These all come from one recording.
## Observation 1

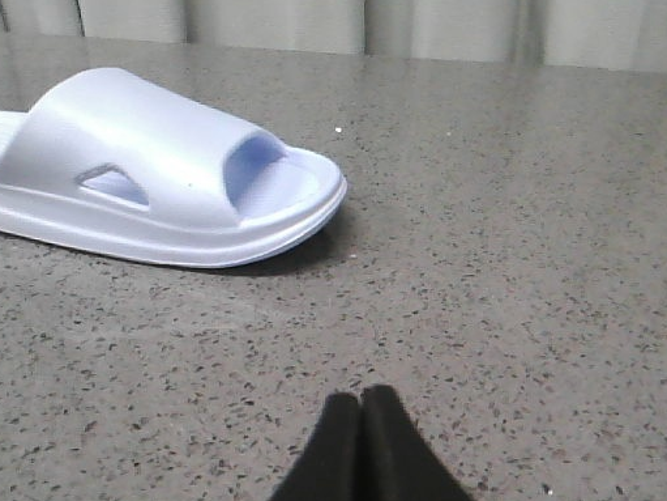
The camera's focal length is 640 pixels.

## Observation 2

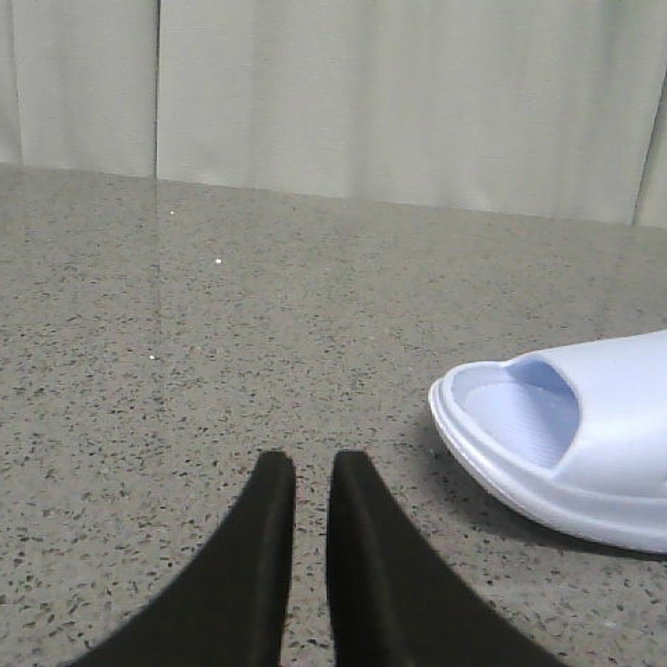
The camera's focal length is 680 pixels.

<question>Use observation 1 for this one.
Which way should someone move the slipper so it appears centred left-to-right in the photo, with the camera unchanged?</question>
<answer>right</answer>
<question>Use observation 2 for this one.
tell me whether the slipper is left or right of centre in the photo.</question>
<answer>right</answer>
